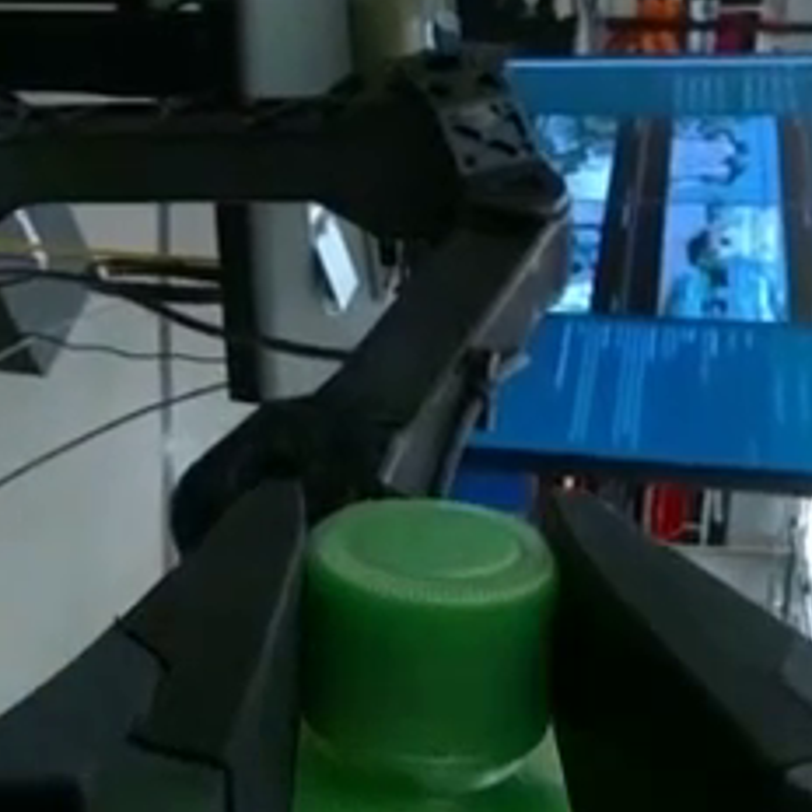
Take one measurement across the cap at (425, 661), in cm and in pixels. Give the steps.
Real size ≈ 2.3 cm
Opposite edges: (420, 781), (434, 502)
Size in the image = √((434 − 420)² + (781 − 502)²) = 279 px
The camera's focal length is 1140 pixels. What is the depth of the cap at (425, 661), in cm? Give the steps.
Distance = focal length × real size / size in the image = 1140 × 2.3 / 279 = 9.4 cm
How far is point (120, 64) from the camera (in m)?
1.02
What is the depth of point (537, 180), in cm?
46.3
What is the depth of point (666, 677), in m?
0.07
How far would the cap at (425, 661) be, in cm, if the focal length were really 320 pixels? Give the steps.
Distance = focal length × real size / size in the image = 320 × 2.3 / 279 = 2.6 cm
